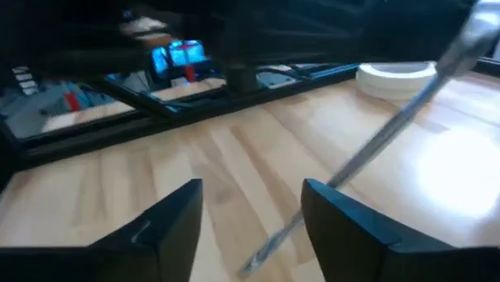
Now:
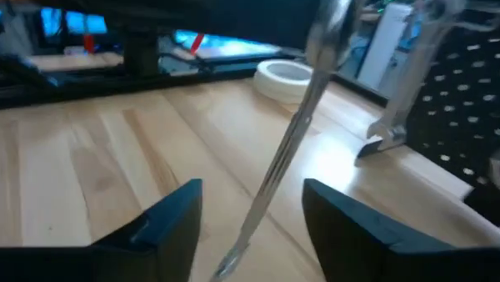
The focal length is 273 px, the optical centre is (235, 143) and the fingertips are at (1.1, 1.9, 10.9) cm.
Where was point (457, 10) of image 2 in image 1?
out of view
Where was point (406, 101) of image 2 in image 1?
out of view
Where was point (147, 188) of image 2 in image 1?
[262, 197]
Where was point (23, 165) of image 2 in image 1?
[158, 182]
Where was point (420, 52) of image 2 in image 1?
out of view
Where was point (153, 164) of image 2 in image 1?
[263, 174]
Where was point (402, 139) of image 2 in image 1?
out of view
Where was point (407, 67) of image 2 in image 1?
out of view
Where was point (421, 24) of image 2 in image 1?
out of view
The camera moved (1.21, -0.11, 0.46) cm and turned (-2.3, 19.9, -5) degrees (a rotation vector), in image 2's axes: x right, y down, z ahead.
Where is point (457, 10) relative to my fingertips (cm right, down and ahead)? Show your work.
In image 1: out of view, so can't triangulate
Estimated depth ≈ 20.2 cm
Right of the camera ≈ 16.7 cm
Down from the camera ≈ -10.0 cm
Offset = (right, down, depth) - fingertips = (16.7, -10.0, 20.2) - (1.1, 1.9, 10.9) = (15.6, -11.9, 9.3) cm
Is that point where the fingertips would close? no
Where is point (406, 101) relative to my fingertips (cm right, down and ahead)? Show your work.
In image 1: out of view, so can't triangulate
Estimated depth ≈ 24.9 cm
Right of the camera ≈ 15.8 cm
Down from the camera ≈ -3.9 cm
Offset = (right, down, depth) - fingertips = (15.8, -3.9, 24.9) - (1.1, 1.9, 10.9) = (14.7, -5.8, 14.0) cm
Is that point where the fingertips would close? no
